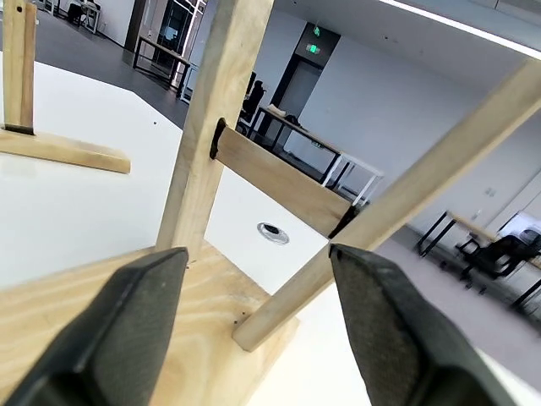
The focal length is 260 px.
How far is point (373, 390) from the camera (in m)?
0.07
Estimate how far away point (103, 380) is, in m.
0.05
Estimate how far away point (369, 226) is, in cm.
13.5
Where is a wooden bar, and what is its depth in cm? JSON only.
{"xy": [318, 206], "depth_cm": 15.4}
